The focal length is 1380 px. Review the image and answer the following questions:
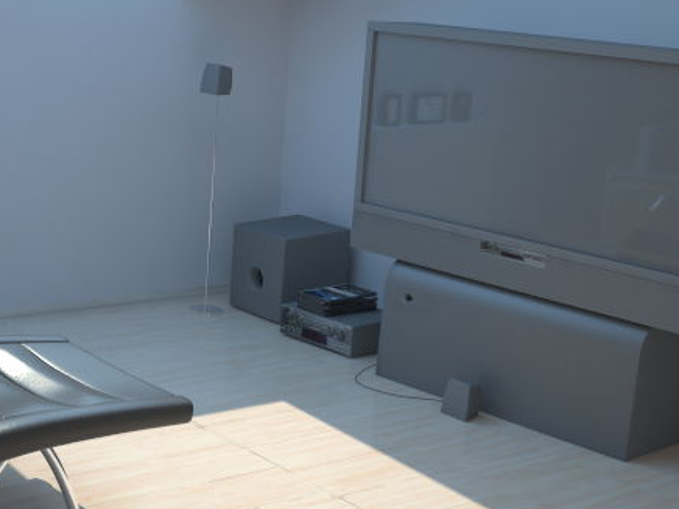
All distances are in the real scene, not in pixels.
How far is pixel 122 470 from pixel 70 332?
5.49 feet

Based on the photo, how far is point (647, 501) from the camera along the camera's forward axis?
15.0 ft

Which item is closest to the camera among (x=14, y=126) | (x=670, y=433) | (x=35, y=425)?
(x=35, y=425)

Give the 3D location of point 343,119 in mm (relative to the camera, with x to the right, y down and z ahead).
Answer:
(18, -656, 6675)

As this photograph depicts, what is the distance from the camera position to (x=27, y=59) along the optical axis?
6.01 meters

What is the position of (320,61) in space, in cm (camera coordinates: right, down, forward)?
(-10, -95, 677)

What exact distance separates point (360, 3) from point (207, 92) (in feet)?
2.79

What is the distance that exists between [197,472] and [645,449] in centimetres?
165

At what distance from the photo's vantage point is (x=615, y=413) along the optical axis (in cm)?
495

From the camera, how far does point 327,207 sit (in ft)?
22.3

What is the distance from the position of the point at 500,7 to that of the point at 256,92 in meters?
1.51

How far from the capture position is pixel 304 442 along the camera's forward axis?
4.88 metres

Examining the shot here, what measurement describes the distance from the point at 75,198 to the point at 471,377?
2078mm

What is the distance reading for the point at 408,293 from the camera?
221 inches

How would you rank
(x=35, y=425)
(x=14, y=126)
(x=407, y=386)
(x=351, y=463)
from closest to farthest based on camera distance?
(x=35, y=425)
(x=351, y=463)
(x=407, y=386)
(x=14, y=126)

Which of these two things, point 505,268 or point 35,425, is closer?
point 35,425

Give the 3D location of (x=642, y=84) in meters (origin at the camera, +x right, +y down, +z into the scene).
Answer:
(1.05, -0.59, 4.81)

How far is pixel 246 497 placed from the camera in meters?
4.34

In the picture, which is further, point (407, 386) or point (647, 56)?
point (407, 386)

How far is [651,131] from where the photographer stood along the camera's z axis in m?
4.80

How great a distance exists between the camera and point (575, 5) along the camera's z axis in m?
5.55

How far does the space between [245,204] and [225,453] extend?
7.99 ft

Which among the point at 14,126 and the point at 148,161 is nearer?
the point at 14,126
